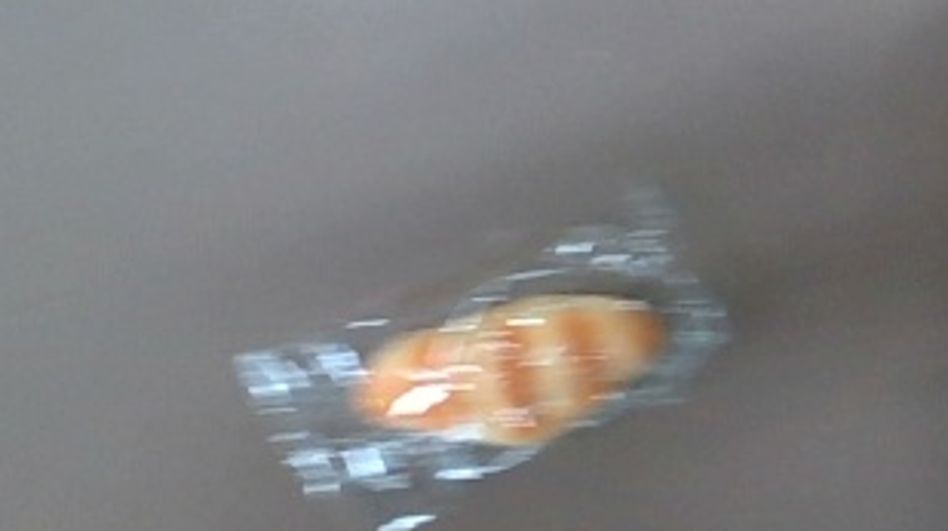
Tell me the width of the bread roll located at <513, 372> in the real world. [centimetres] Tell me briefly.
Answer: roughly 6.2 centimetres
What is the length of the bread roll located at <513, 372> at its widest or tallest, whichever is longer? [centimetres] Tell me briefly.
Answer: 13.6 centimetres end to end.
